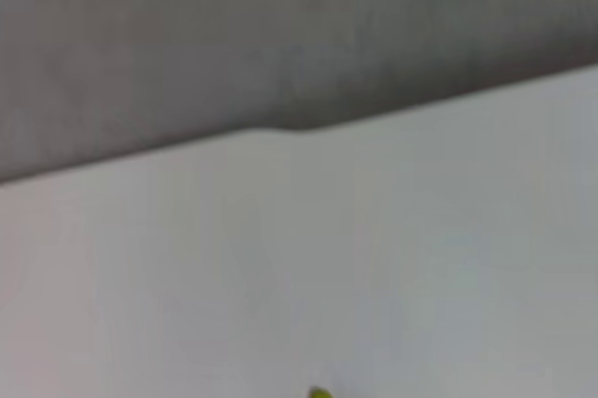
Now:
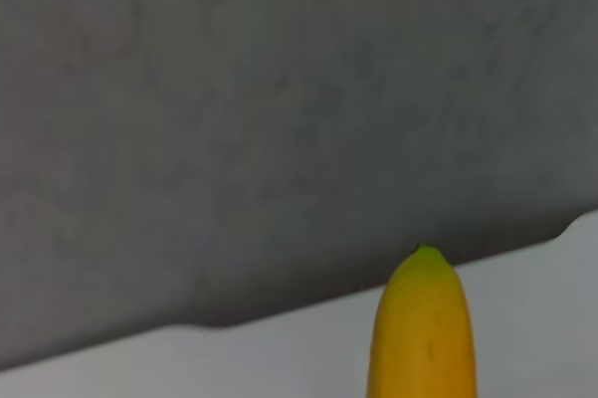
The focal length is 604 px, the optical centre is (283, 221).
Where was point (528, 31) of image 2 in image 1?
out of view
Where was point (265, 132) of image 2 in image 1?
out of view
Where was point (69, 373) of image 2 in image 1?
[151, 167]
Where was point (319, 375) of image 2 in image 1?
[410, 170]
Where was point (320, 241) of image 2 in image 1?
[413, 37]
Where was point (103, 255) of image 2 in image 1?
[183, 42]
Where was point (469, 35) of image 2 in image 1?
out of view
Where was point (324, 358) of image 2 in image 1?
[415, 155]
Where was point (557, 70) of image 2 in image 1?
out of view
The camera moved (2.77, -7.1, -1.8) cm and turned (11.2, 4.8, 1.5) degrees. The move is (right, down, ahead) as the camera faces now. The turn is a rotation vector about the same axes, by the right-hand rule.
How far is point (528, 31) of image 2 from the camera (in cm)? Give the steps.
Same point in image 1: out of view, so can't triangulate
Depth ≈ 49.7 cm
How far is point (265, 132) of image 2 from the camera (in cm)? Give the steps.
Same point in image 1: out of view, so can't triangulate
Depth ≈ 48.6 cm
